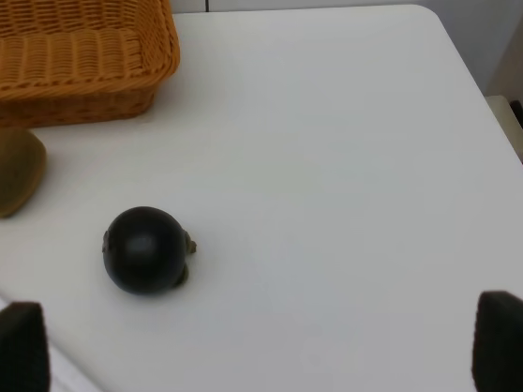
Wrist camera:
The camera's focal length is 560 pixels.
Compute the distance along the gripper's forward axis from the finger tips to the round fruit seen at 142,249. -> It's 24.0 centimeters.
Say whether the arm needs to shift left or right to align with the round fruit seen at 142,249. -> It's left for the round fruit seen at 142,249.
